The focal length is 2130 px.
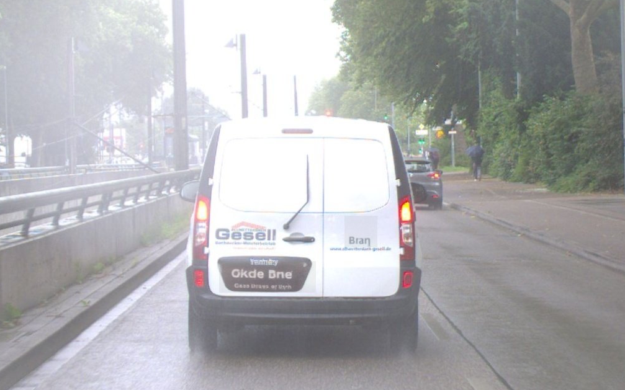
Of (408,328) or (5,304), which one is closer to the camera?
(408,328)

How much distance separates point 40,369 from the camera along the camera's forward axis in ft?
47.0

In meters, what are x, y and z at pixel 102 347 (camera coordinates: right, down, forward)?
(-1.47, 1.06, 14.88)

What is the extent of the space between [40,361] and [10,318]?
2.21 metres

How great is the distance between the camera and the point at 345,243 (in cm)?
1502

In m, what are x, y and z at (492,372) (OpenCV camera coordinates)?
(1.27, 1.25, 15.01)

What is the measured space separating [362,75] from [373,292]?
1.53m

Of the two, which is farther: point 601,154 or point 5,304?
point 601,154

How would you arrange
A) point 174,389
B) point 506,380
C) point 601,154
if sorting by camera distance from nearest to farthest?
point 174,389 → point 506,380 → point 601,154

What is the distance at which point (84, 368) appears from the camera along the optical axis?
14.9 meters

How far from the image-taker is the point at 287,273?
15011mm

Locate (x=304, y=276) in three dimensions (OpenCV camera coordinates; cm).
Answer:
(-6, 57, 1498)

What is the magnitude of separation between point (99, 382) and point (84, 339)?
107 inches

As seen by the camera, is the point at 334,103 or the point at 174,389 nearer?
the point at 174,389

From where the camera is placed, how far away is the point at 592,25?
7300 cm

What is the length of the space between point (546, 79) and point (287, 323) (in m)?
63.1

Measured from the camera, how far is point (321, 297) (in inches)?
592

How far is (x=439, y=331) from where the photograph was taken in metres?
18.4

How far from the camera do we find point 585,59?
75497 millimetres

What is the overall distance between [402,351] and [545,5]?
205ft

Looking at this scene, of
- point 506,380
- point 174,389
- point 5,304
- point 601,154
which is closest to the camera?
point 174,389

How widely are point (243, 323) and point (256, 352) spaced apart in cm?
123

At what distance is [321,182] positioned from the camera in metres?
15.1
